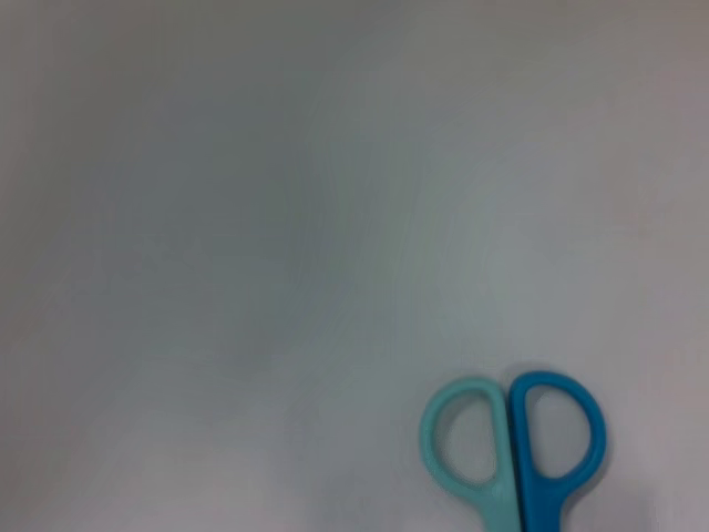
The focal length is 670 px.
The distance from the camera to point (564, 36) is 22cm.
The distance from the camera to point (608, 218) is 21cm.
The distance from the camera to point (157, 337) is 22cm.
